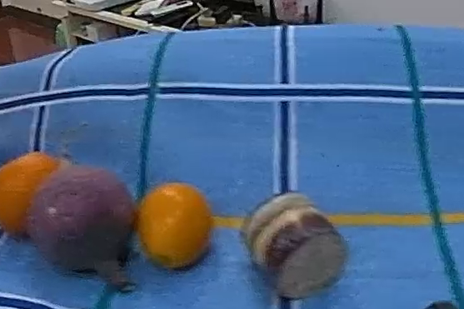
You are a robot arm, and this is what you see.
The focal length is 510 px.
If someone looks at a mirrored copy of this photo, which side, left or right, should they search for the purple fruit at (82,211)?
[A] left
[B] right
[B] right

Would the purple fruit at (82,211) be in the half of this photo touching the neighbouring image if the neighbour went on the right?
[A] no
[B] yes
[A] no

